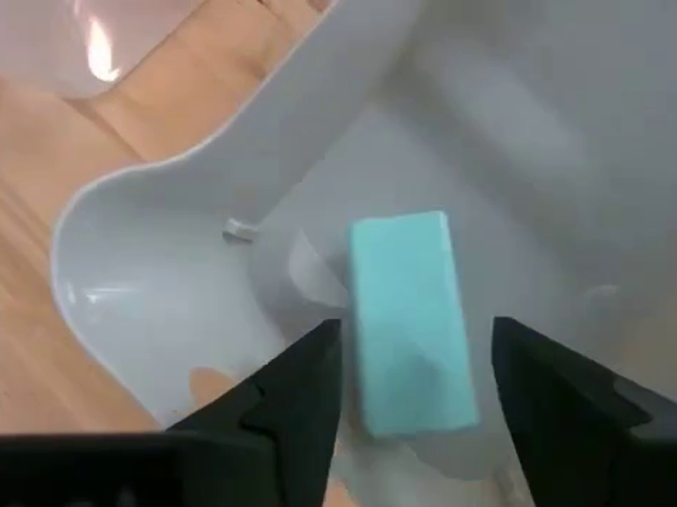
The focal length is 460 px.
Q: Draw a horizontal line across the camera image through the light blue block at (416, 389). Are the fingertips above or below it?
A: The fingertips appear above the light blue block at (416, 389) in the camera image.
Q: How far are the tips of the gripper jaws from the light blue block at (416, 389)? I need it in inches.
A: About 1.2 in from the light blue block.
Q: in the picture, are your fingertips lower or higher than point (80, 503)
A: The fingertips are higher in the picture.
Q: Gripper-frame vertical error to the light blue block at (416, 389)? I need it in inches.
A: Shift 1.1 in down.
